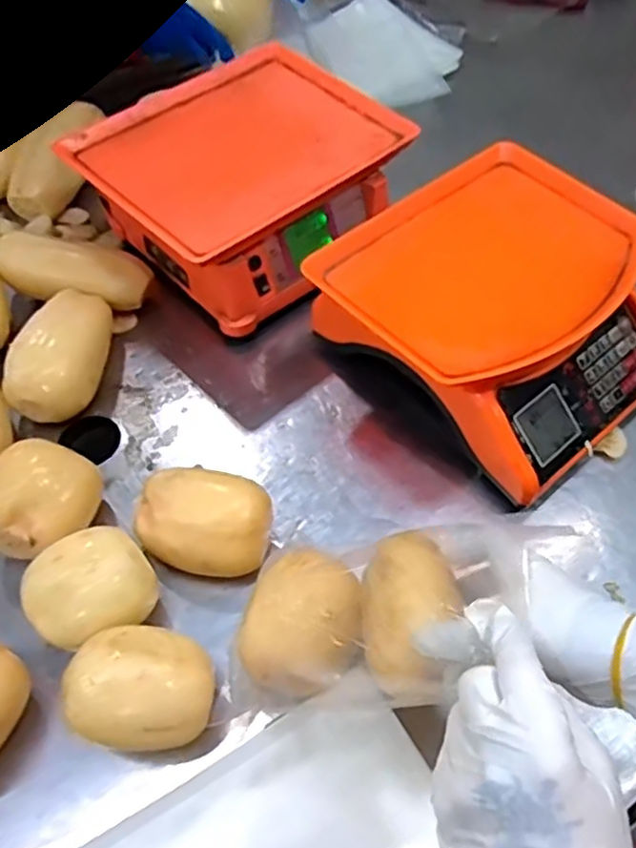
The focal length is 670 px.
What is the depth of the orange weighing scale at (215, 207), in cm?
73.4
